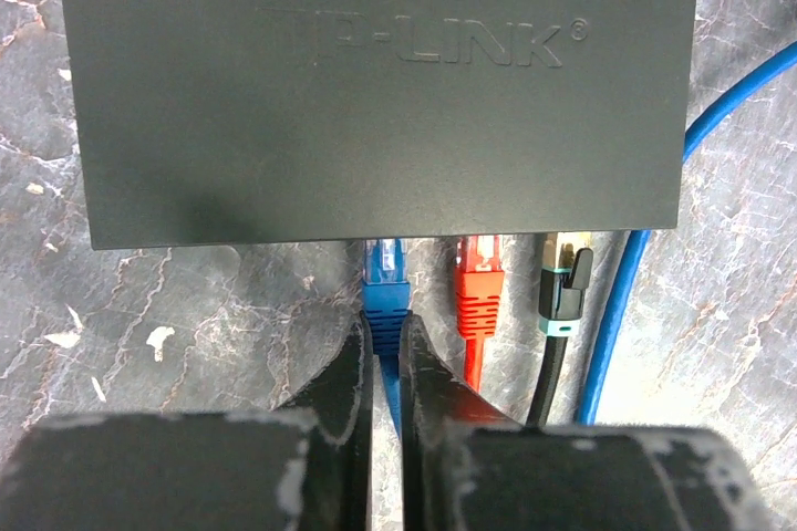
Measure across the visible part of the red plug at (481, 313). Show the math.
True span ~ 1.3 cm
Edge pixels: (457, 313), (497, 313)
Apparent span = 497 - 457 = 40 px
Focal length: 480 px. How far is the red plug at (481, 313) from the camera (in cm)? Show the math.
Depth = focal length * true span / apparent span = 480 * 1.3 / 40 = 15.6 cm
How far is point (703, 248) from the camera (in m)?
0.176
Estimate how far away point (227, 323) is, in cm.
14.4
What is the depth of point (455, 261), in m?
0.149
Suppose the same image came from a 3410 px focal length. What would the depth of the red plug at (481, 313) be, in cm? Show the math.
Depth = focal length * true span / apparent span = 3410 * 1.3 / 40 = 110.8 cm
